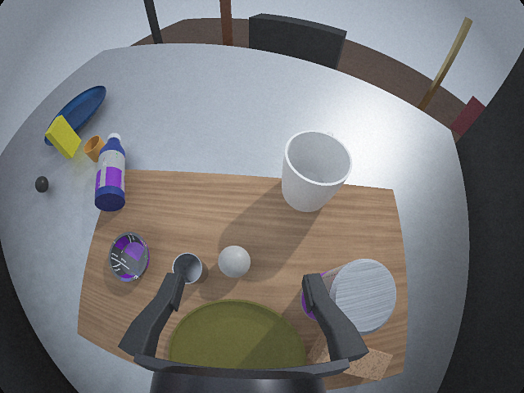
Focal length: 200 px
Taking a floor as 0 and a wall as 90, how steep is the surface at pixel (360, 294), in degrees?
~0 deg
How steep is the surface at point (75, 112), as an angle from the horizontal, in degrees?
~1 deg
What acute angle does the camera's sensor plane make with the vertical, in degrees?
~62 deg
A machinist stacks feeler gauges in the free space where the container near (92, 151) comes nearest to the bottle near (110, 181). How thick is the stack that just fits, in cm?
~2 cm
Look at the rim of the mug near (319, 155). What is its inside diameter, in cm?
~8 cm
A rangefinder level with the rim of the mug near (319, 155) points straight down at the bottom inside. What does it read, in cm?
~8 cm
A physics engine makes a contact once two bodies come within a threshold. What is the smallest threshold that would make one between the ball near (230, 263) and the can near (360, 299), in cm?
~7 cm
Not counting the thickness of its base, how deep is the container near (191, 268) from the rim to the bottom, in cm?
~4 cm
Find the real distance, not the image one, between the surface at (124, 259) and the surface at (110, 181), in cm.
~13 cm
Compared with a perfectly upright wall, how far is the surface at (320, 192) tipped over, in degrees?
~2 deg
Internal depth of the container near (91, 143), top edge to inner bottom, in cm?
~3 cm
